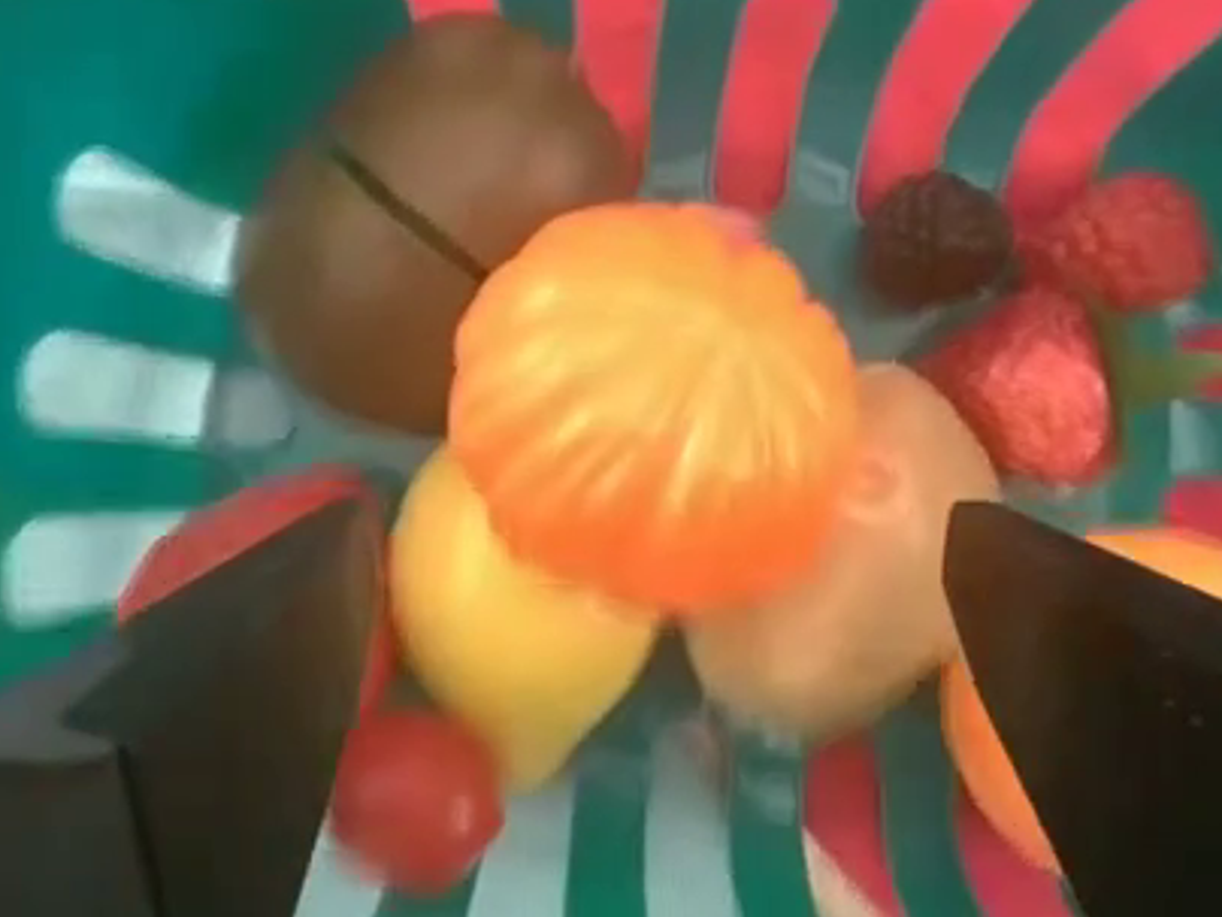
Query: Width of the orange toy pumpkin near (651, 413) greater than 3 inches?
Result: No.
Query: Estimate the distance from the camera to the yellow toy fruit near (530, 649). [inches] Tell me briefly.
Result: The depth is 5.0 inches.
